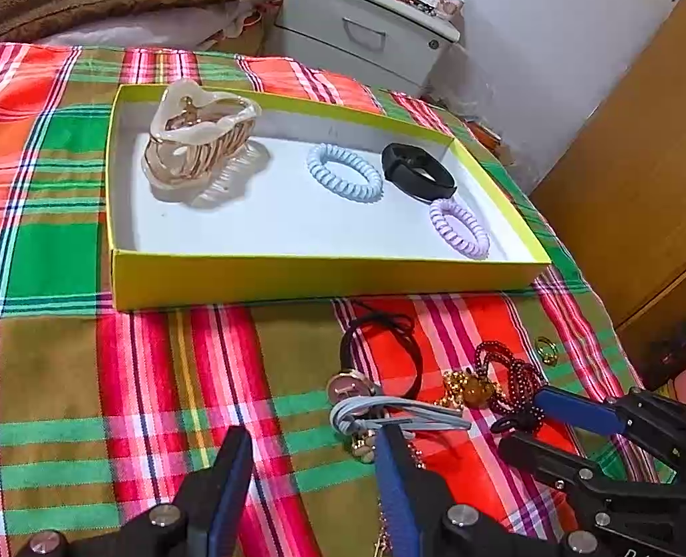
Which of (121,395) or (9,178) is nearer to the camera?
(121,395)

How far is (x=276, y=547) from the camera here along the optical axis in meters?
0.119

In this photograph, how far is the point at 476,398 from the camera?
20.6cm

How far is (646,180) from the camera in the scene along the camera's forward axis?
85.8 centimetres

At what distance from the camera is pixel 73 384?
0.404 feet

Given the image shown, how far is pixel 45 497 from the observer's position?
0.094 meters

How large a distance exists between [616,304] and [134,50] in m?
1.048

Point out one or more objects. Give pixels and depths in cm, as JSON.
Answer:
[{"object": "grey clip", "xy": [351, 412], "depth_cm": 14.3}]

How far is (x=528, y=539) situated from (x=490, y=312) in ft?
0.650

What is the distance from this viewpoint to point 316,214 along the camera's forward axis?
242 mm

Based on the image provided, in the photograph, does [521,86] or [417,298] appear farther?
[521,86]

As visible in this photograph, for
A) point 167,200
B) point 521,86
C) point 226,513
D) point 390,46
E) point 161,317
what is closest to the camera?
point 226,513

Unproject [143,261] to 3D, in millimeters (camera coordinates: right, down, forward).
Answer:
(-71, -8, 135)

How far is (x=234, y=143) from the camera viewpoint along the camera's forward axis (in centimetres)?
22.7

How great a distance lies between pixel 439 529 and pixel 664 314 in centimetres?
96.6

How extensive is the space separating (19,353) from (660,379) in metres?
1.163

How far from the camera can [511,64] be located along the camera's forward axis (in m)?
1.193

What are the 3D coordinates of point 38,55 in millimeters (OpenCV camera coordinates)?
(-255, -208, 245)
